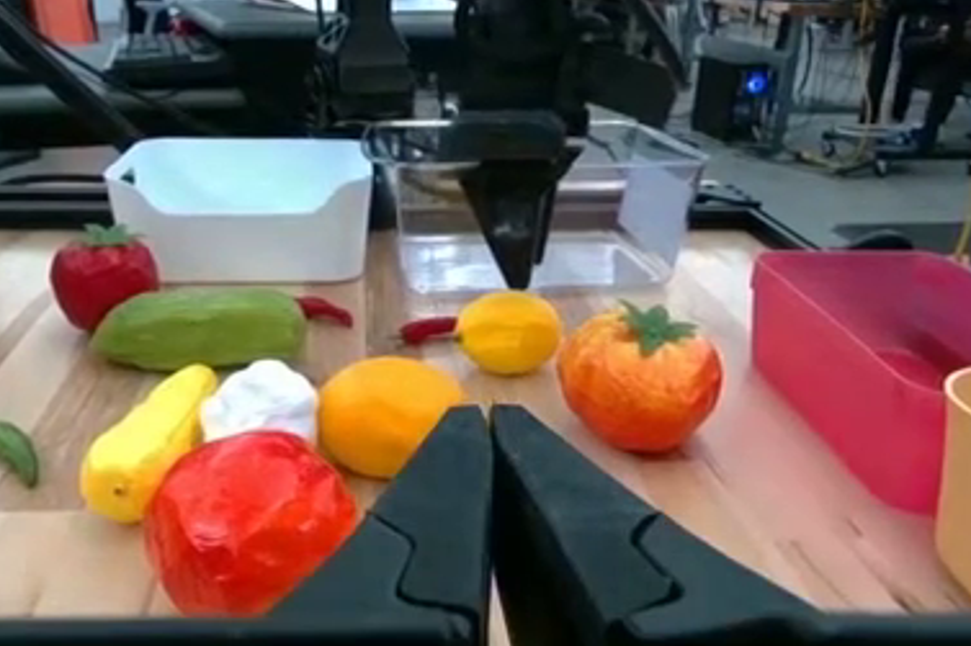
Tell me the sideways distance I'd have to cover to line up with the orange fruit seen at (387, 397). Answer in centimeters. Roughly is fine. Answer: Something like 2 cm left.
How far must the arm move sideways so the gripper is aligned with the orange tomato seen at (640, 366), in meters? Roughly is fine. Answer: From here, 0.10 m right.
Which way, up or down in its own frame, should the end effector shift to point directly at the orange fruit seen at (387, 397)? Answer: Move the gripper down.
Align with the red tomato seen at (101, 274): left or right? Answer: Hmm, left.
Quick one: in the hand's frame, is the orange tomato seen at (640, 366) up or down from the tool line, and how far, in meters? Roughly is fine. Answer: The gripper should go 0.11 m down.
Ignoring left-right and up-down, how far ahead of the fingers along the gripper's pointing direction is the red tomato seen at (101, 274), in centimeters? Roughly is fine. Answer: 38 cm or so.
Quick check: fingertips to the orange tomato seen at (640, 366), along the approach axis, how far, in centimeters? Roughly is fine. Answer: That'd be 27 cm.
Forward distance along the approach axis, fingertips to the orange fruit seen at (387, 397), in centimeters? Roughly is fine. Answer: That'd be 25 cm.
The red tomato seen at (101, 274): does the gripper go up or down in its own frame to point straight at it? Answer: Go down.
